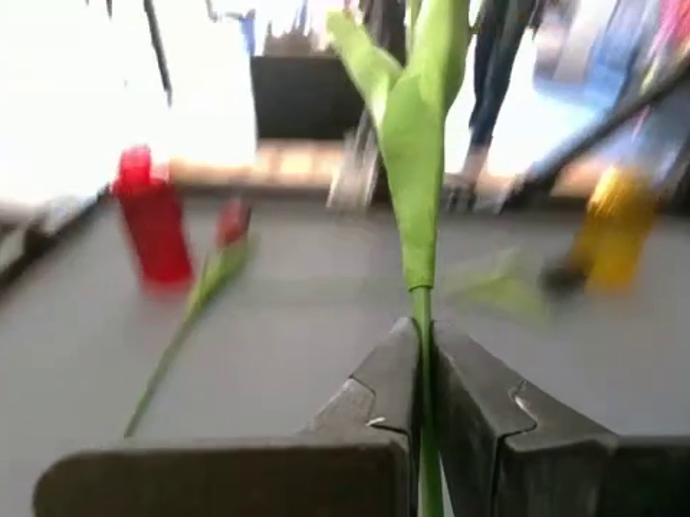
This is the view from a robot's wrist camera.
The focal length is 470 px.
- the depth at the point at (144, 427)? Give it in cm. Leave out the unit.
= 32.6
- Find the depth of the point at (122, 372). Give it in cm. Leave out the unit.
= 37.0
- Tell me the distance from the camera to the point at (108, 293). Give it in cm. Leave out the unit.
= 45.7
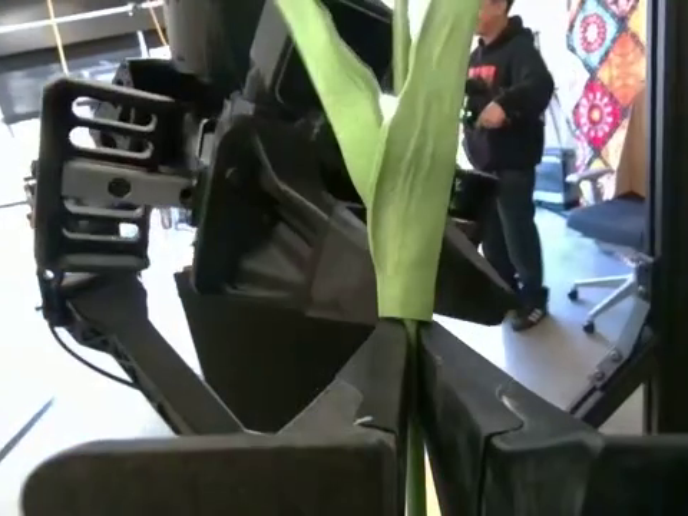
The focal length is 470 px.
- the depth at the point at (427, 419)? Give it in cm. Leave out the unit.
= 8.9
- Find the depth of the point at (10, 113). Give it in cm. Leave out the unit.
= 402.9
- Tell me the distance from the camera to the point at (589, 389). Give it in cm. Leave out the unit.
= 34.7
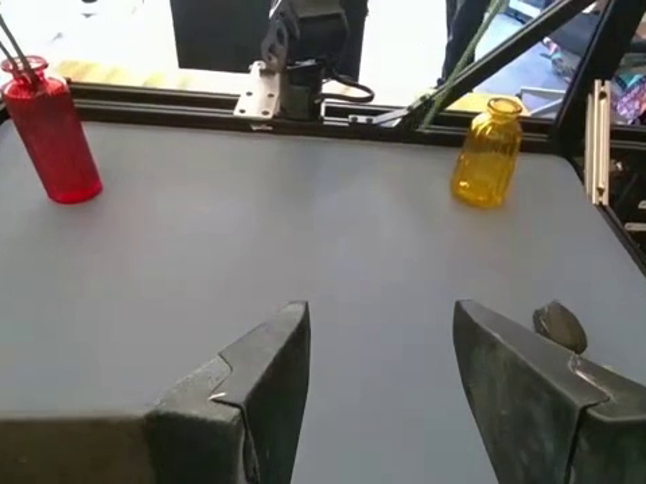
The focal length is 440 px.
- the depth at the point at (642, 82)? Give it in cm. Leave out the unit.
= 227.3
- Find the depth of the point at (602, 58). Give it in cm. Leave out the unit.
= 50.1
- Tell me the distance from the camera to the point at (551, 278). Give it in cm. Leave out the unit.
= 40.6
